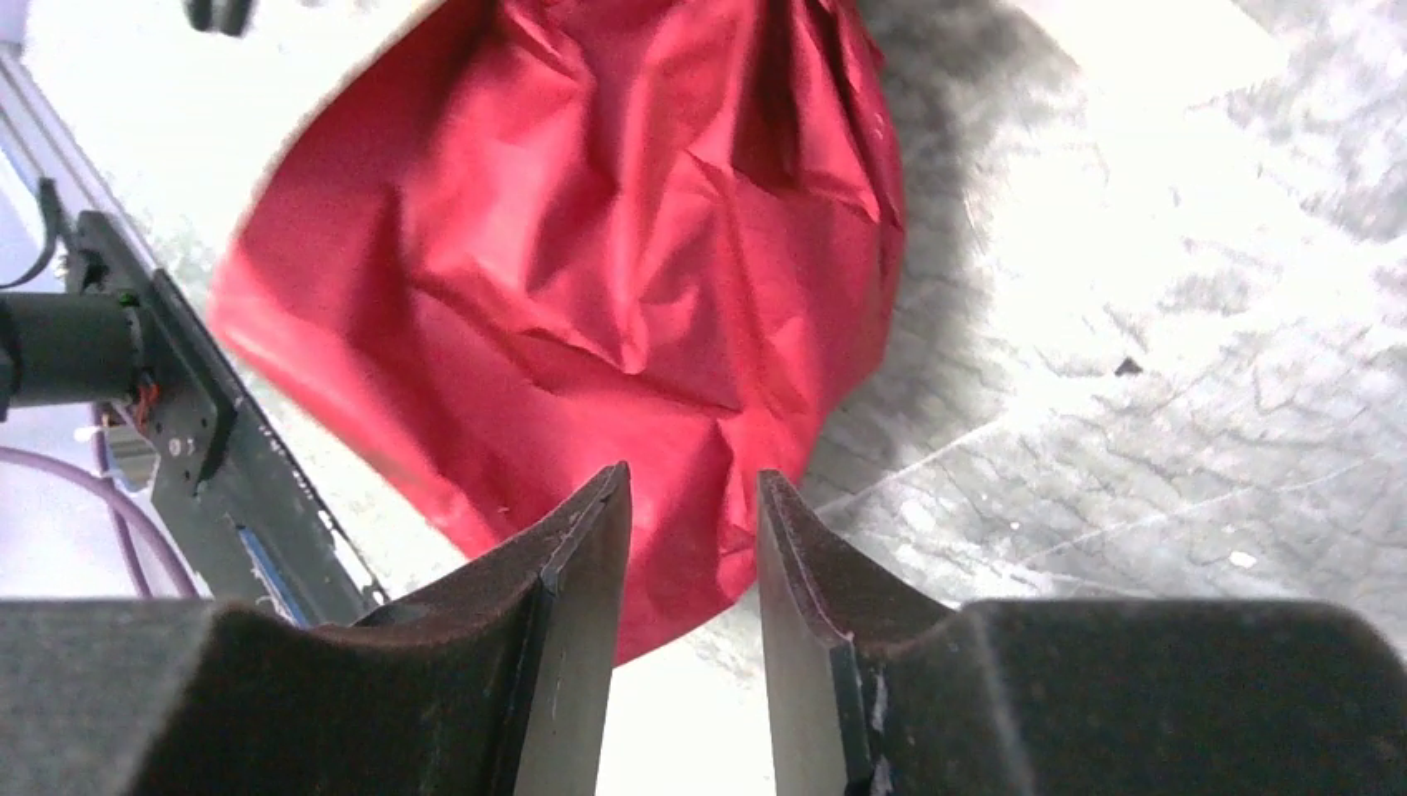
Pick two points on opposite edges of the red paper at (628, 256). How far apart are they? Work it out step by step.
True size ~ 14.4 cm
Opposite edges: (362, 74), (836, 400)
Size in the image = sqrt((836 - 362)**2 + (400 - 74)**2) = 575 px
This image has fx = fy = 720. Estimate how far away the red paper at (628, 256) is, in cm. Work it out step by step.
Depth = focal length * true size / size in the image = 720 * 14.4 / 575 = 18.0 cm
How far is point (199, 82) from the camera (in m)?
0.382
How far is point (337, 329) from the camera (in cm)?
17.3
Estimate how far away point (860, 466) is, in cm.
20.7
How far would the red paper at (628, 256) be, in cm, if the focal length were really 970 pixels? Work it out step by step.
Depth = focal length * true size / size in the image = 970 * 14.4 / 575 = 24.3 cm
